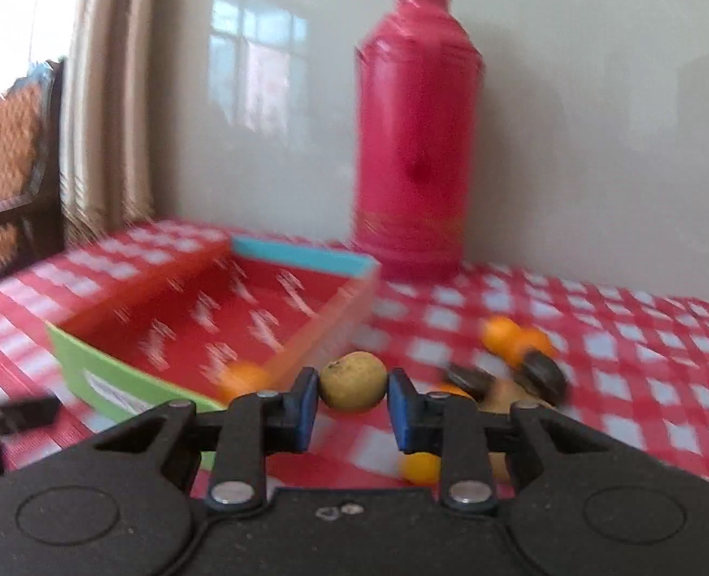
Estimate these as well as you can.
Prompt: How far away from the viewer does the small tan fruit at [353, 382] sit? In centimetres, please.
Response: 12 centimetres

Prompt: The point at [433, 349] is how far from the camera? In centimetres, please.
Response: 34 centimetres

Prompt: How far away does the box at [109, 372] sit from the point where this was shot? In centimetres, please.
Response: 20 centimetres

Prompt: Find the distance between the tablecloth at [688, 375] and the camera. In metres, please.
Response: 0.28 metres

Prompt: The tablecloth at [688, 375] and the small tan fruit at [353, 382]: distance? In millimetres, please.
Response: 365 millimetres

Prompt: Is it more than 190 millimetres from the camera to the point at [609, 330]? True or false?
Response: true

